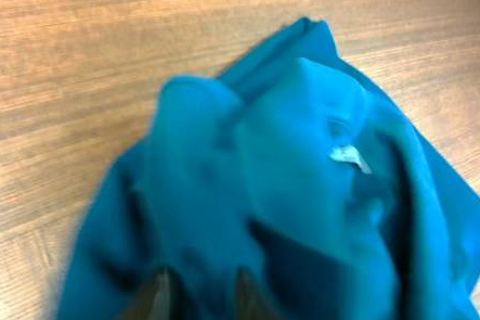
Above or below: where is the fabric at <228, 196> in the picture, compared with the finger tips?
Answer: above
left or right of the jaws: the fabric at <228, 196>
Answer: right
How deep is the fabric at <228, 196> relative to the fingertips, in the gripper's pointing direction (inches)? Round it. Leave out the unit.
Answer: 4
